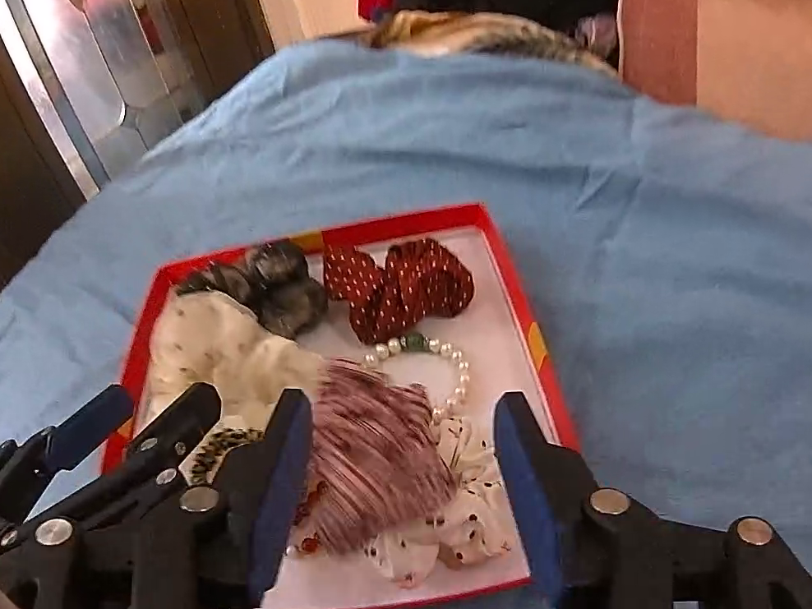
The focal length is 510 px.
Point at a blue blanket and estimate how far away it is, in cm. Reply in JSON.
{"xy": [809, 340], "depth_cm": 24.7}
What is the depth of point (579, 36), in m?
0.579
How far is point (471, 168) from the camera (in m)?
0.449
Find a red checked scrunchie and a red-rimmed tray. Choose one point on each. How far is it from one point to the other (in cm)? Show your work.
Red checked scrunchie: at (425, 280), depth ≈ 30.7 cm
Red-rimmed tray: at (498, 333), depth ≈ 30.9 cm
Offset in the image plane ≈ 5.6 cm
Depth offset = 30.9 - 30.7 = 0.2 cm
Total distance = sqrt(offset in the image plane^2 + depth offset^2) = sqrt(5.6^2 + 0.2^2) = 5.6 cm
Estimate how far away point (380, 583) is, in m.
0.209
